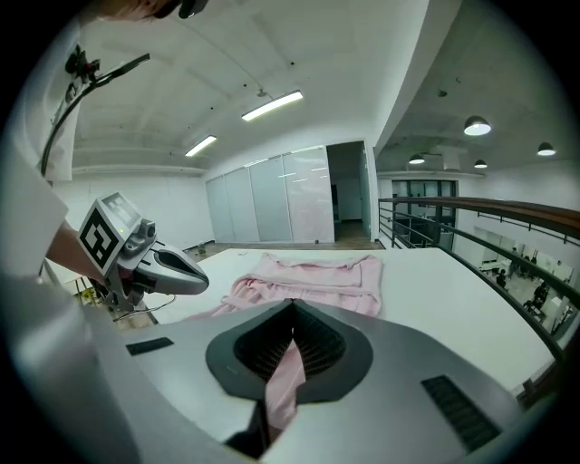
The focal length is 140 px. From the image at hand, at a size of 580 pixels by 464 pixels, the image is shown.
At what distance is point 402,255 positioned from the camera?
46.1cm

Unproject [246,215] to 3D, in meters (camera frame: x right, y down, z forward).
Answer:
(-1.476, -0.587, 3.982)

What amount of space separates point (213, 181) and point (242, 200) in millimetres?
1535

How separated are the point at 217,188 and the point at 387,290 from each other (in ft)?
16.776

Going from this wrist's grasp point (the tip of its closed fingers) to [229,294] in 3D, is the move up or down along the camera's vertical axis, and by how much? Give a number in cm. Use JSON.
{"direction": "down", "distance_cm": 12.2}

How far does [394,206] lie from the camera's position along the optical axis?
1.985 metres

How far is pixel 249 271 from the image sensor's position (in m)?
0.510

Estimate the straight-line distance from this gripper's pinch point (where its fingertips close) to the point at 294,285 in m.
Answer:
0.276

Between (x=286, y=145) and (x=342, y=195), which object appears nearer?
(x=286, y=145)

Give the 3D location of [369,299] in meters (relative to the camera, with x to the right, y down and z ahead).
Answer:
(0.171, 0.149, 0.271)

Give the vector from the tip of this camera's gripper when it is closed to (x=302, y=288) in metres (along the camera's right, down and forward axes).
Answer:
(0.028, 0.094, 0.247)

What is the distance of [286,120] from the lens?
2828 mm

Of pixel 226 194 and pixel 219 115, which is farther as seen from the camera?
pixel 226 194

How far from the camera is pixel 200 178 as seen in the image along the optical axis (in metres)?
4.270

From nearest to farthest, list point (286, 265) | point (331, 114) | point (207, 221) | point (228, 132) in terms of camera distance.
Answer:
point (286, 265) → point (331, 114) → point (228, 132) → point (207, 221)

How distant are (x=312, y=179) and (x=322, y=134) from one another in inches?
43.39

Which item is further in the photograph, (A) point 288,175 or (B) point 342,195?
(B) point 342,195

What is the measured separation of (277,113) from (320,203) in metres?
2.612

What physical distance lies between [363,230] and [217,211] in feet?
16.245

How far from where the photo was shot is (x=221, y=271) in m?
0.539

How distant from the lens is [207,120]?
8.327 feet

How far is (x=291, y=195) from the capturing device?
3351 millimetres

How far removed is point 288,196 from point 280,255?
2957 mm

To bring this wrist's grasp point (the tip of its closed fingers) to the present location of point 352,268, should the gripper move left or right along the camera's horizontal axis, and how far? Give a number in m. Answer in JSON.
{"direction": "right", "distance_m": 0.194}

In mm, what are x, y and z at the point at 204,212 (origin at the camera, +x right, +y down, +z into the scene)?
(-3327, -813, 4454)

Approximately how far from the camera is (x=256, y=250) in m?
0.756

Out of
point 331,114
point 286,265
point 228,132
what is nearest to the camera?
point 286,265
